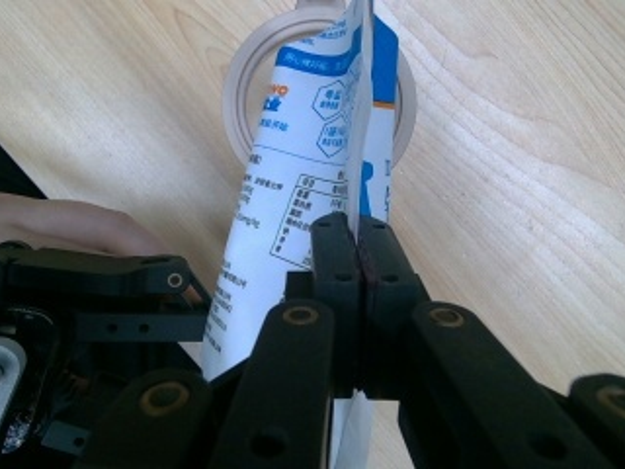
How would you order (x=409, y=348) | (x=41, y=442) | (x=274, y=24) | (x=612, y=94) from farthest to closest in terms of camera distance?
(x=612, y=94) > (x=274, y=24) > (x=41, y=442) > (x=409, y=348)

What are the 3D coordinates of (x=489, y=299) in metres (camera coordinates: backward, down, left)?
(-0.266, 0.041, -0.111)

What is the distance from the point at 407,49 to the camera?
26.1 cm

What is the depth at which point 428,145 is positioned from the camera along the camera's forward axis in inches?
10.35

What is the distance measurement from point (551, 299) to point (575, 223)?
0.163 ft

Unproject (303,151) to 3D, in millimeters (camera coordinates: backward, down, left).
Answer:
(-141, -28, 3)

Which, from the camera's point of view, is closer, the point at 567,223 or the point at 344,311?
the point at 344,311

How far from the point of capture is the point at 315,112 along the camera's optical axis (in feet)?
0.469

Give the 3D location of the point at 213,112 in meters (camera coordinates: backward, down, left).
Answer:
(-0.264, -0.076, 0.061)

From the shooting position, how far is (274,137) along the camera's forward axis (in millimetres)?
144

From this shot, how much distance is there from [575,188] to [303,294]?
244 mm

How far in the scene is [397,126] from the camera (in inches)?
6.76

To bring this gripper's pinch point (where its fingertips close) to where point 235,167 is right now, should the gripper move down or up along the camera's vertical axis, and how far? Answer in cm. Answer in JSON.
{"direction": "up", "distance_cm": 4.9}

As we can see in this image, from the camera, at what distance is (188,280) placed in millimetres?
146

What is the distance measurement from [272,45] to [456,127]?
139 mm

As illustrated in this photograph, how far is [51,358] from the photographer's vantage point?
0.434 ft

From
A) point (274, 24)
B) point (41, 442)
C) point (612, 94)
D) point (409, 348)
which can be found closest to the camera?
point (409, 348)

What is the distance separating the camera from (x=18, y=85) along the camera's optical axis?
26.6 cm

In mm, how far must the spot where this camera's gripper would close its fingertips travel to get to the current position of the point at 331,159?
42

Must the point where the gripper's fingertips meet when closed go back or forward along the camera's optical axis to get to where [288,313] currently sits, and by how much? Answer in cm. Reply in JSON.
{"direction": "back", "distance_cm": 3.8}

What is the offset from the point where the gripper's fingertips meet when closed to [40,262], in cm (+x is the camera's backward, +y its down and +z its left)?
(-1.9, 0.2, 9.4)

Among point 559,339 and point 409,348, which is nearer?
point 409,348

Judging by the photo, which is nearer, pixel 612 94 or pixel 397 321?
pixel 397 321

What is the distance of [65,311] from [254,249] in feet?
0.211

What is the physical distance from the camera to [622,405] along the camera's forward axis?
0.056m

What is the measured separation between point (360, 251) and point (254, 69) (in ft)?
0.369

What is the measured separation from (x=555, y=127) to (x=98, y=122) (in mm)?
285
